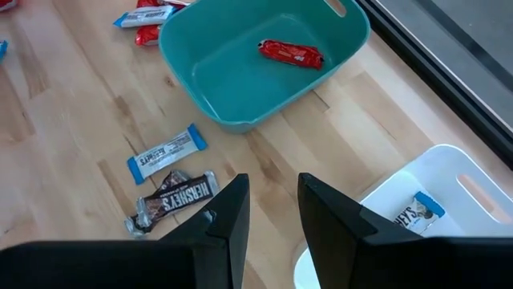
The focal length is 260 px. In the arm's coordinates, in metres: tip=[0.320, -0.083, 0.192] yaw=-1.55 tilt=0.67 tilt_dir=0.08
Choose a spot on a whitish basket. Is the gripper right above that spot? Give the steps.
Whitish basket: pixel (449, 173)
Spot straight below the gripper: (273, 212)
Offset right in the image ≈ 0.171 m
Offset up in the image ≈ 0.031 m
Image right, in the arm's axes = (cos(yaw), sin(yaw)) = (cos(-1.55), sin(-1.55)) = (0.021, -1.000)
Image up, in the arm's axes = (-sin(yaw), cos(yaw)) = (1.000, 0.021)
Move = offset right × image right + offset up × image up = 0.171 × (0.021, -1.000) + 0.031 × (1.000, 0.021) = (0.035, -0.170) m
New position = tip + move = (0.320, -0.083) + (0.035, -0.170) = (0.355, -0.253) m
Distance to move = √(0.035² + (-0.170)²) = 0.174 m
Lined up (within 0.02 m)? 0.174 ≥ 0.02, so no
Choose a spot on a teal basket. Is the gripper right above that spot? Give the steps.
Teal basket: pixel (240, 112)
Spot straight below the gripper: (273, 212)
Offset right in the image ≈ -0.040 m
Offset up in the image ≈ 0.119 m
Image right, in the arm's axes = (cos(yaw), sin(yaw)) = (cos(-1.55), sin(-1.55)) = (0.021, -1.000)
Image up, in the arm's axes = (-sin(yaw), cos(yaw)) = (1.000, 0.021)
Move = offset right × image right + offset up × image up = -0.040 × (0.021, -1.000) + 0.119 × (1.000, 0.021) = (0.118, 0.042) m
New position = tip + move = (0.320, -0.083) + (0.118, 0.042) = (0.438, -0.041) m
Distance to move = √(0.118² + 0.042²) = 0.125 m
Lined up (within 0.02 m)? 0.125 ≥ 0.02, so no
